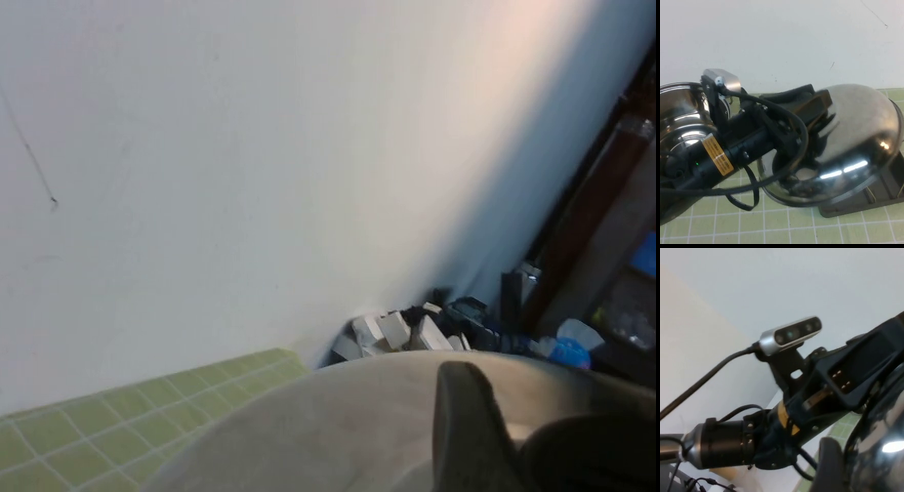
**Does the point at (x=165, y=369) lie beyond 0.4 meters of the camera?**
yes

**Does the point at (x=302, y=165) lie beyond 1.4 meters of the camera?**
no

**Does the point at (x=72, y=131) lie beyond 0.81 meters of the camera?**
no

